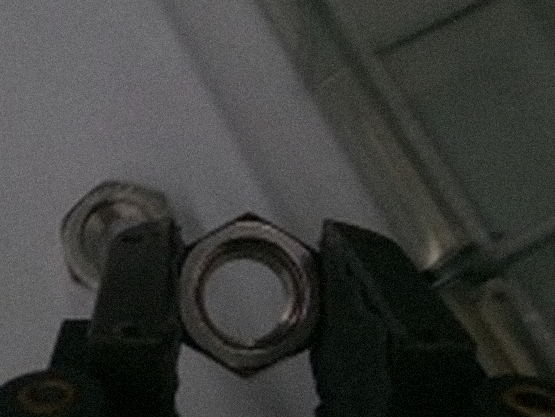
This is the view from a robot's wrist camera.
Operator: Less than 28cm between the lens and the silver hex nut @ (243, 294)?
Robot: Yes
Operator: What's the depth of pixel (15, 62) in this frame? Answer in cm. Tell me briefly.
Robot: The camera is 15.2cm from pixel (15, 62).
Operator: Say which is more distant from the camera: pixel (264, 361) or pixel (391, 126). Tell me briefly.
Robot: Pixel (391, 126) is the farther one.
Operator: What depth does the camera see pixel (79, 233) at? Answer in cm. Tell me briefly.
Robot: About 13.0cm from the camera.
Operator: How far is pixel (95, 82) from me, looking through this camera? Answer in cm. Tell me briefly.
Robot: Pixel (95, 82) sits about 15.1cm away.
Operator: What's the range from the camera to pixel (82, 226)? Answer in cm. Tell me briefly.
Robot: Roughly 13.0cm.
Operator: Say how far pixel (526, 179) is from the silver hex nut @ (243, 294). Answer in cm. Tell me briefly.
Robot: Somewhere around 6.0cm.
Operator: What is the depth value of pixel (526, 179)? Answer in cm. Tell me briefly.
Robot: It's roughly 14.8cm from the lens.
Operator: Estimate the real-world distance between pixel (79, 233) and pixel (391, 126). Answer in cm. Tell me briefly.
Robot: roughly 6.3cm
